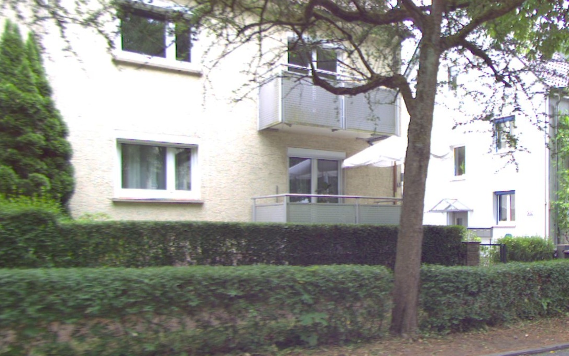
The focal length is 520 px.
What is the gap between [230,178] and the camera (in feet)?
42.3

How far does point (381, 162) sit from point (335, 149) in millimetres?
1618

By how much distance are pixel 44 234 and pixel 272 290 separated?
4.34 meters

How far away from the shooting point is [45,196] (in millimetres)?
10179

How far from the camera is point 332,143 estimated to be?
14.3m

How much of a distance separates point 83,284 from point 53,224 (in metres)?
3.87

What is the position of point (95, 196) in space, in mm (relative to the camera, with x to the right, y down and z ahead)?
(-3929, 410, 11523)

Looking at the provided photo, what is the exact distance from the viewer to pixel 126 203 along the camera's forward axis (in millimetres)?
11797

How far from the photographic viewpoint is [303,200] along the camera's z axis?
1154cm

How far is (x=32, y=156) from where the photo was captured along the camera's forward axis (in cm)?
1007

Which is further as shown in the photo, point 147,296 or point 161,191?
point 161,191

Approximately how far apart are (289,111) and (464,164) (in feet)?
40.7

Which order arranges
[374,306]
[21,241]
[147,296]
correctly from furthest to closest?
1. [21,241]
2. [374,306]
3. [147,296]

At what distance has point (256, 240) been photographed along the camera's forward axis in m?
9.77

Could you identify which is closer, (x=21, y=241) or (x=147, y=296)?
(x=147, y=296)

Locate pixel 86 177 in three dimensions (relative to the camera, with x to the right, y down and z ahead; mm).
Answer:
(-4062, 21, 11488)

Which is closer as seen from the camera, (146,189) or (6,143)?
(6,143)

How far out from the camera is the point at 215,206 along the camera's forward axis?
41.6 feet

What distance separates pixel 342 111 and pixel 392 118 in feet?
5.09

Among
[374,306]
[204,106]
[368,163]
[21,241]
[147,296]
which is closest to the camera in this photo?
[147,296]

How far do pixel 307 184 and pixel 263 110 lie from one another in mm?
2398

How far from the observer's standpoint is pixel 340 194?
14414mm

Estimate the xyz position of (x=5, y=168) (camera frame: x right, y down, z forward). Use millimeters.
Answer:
(-4746, -131, 9700)
